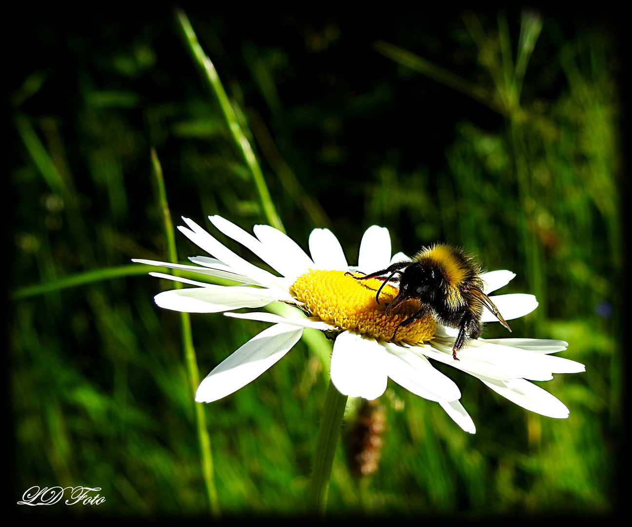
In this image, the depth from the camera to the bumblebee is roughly 8.4 cm.
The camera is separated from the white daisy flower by 8.1 cm.
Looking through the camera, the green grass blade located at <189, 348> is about 8.7 cm away.
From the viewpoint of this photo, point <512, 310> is 9.3 cm away.
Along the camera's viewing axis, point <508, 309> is 9.3 cm out.
